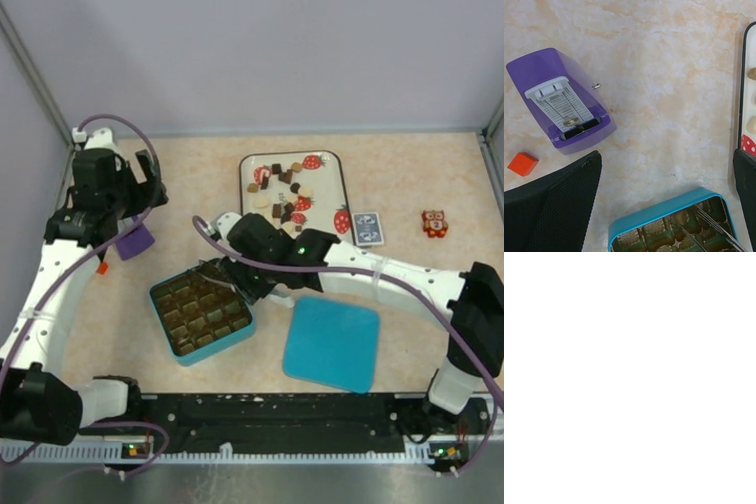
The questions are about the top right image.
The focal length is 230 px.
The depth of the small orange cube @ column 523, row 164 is 342 millimetres.
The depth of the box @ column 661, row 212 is 324 millimetres.
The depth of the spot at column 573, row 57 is 389 millimetres.
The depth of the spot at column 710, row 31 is 414 millimetres.
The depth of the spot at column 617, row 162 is 376 millimetres.
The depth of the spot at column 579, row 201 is 117 millimetres.
